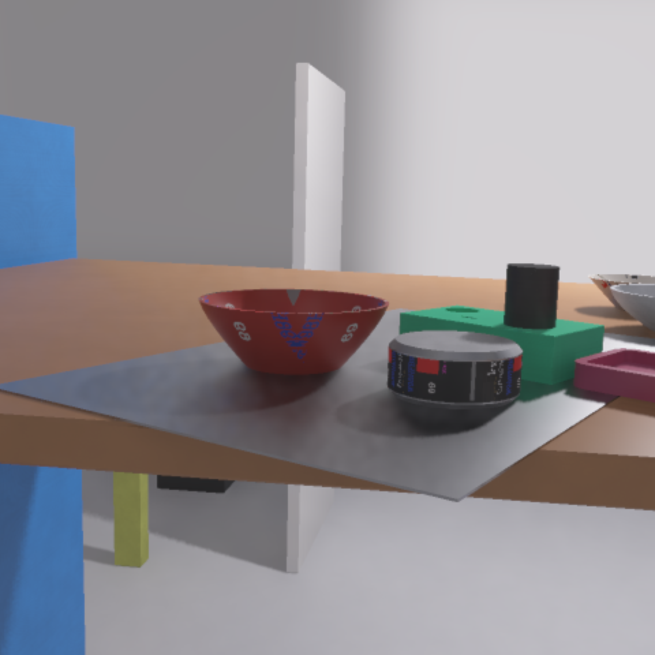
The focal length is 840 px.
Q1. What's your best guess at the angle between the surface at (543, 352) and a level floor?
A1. about 90 degrees

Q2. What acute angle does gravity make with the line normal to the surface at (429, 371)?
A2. about 90 degrees

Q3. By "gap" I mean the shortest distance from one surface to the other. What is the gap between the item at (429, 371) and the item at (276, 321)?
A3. about 2.9 centimetres

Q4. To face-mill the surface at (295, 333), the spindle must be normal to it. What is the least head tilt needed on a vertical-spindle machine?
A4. about 58 degrees

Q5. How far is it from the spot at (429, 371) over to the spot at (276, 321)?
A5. about 11.1 centimetres

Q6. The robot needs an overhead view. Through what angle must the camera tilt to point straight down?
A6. about 81 degrees

